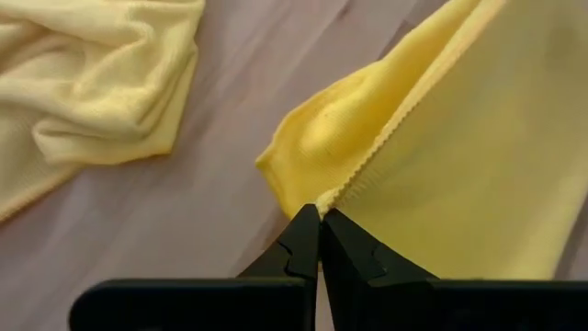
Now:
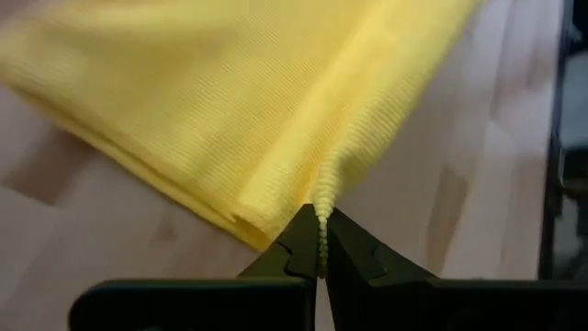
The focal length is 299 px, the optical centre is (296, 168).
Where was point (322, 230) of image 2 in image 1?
on the gripper
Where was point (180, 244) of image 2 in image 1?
out of view
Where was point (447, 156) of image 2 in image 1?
out of view
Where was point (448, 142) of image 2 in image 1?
out of view
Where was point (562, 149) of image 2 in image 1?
out of view
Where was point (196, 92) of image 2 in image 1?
hidden
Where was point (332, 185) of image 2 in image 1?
moved
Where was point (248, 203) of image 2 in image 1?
out of view
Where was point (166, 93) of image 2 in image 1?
hidden
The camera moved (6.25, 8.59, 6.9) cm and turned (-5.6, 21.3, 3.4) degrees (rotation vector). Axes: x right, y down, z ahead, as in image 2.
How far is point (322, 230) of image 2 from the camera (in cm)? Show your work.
Same point in image 1: it moves with the camera, so can't triangulate
Estimated depth ≈ 8.7 cm
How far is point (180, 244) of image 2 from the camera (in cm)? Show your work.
Same point in image 1: out of view, so can't triangulate
Estimated depth ≈ 13.1 cm
